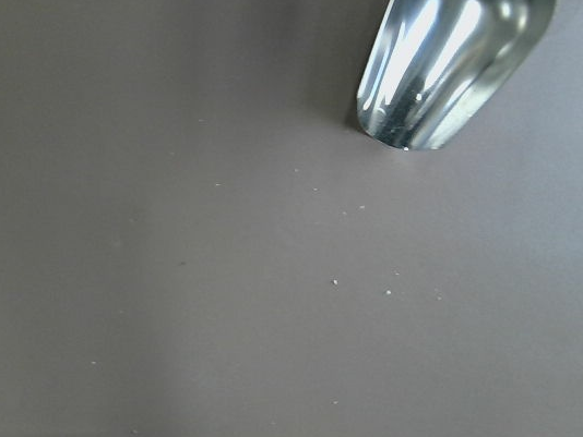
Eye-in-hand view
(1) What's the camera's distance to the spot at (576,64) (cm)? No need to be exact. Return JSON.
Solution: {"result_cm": 36}
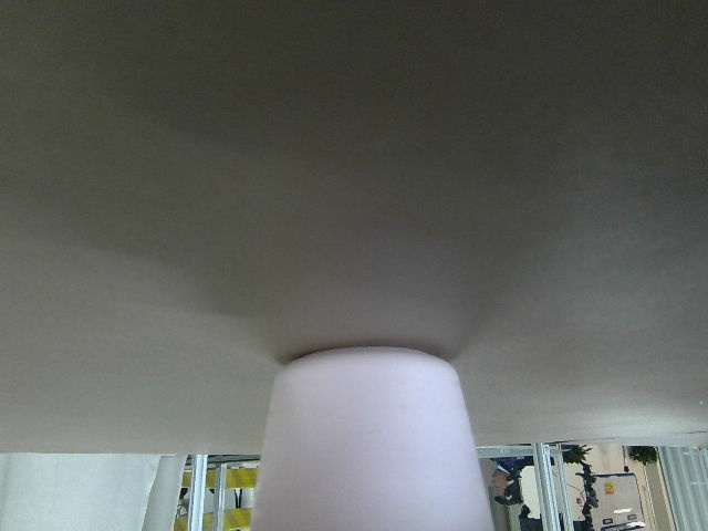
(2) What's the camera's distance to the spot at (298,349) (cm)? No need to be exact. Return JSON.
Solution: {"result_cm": 14}
